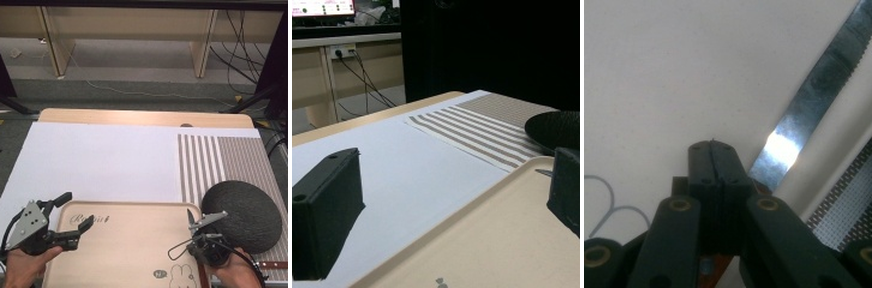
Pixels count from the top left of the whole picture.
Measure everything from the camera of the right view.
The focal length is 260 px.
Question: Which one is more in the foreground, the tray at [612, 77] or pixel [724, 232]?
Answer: pixel [724, 232]

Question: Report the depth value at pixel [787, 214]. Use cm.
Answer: 7 cm

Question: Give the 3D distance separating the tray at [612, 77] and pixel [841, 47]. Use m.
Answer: 0.11 m

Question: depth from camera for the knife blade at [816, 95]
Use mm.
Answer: 121 mm

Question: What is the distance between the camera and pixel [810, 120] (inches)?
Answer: 5 in

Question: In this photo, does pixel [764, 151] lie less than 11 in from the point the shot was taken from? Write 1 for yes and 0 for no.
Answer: 1

